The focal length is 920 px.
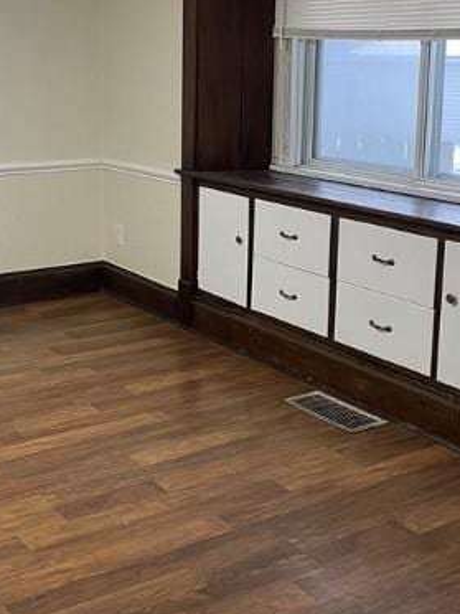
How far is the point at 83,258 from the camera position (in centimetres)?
540

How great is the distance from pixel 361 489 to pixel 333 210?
123 centimetres

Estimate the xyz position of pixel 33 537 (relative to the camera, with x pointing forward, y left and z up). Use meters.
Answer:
(2.74, 0.58, -0.68)

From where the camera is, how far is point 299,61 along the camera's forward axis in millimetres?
4540

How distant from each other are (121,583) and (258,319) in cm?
200

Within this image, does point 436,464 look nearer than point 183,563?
No

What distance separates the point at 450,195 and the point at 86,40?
7.67ft

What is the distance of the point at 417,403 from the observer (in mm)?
3615

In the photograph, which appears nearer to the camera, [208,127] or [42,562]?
[42,562]

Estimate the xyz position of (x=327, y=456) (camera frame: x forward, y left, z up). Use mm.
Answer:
(3357, -337, -520)

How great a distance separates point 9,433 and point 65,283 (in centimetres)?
197

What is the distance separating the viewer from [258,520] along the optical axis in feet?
9.52

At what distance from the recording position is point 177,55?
14.9 feet

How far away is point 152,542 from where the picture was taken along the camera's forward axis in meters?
2.75

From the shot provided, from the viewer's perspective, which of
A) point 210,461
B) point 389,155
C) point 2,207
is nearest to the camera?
point 210,461

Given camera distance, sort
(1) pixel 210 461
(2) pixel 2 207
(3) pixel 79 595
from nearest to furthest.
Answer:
(3) pixel 79 595
(1) pixel 210 461
(2) pixel 2 207

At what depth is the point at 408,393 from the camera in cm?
365

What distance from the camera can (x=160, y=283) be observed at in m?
5.00

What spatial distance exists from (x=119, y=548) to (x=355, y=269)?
163 centimetres

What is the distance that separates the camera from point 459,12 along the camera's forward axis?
3617 mm

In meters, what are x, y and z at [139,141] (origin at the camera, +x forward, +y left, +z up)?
(5.00, 0.50, 0.91)

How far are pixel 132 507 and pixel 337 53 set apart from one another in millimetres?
2473
